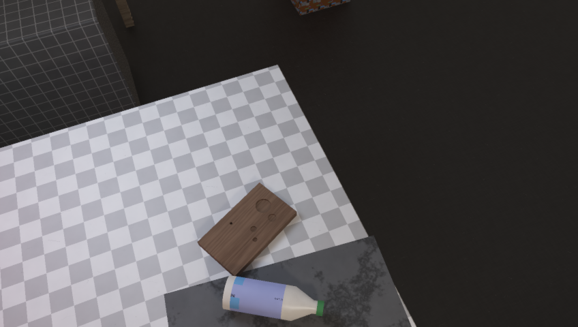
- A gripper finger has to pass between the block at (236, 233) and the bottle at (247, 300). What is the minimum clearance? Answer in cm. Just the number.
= 0.9
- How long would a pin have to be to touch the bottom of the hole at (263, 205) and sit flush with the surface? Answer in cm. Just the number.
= 0.6
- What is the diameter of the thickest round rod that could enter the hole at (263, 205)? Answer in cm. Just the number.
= 3.7
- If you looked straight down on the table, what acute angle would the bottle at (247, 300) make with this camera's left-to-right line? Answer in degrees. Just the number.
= 10
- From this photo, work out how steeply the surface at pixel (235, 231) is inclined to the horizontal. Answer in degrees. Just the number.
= 0
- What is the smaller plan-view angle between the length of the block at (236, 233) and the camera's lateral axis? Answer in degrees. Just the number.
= 49
